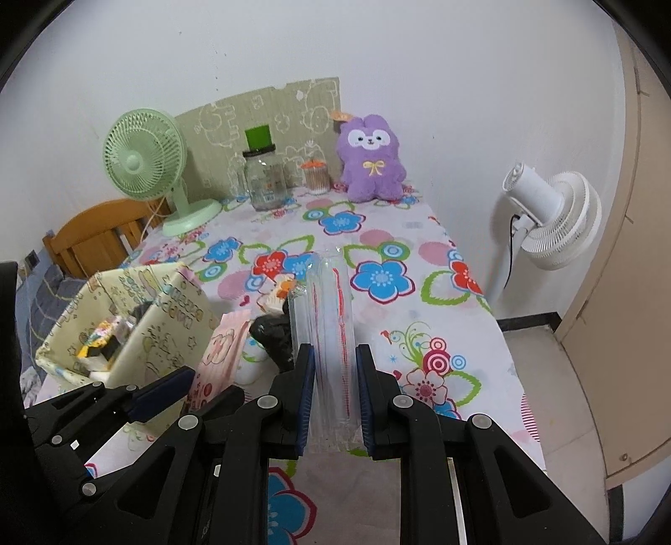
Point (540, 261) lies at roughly 489mm from the camera.
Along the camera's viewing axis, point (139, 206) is 627mm out.
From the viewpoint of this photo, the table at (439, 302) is 283mm away.
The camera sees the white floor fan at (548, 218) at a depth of 455mm.
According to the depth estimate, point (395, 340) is 252mm from the camera.
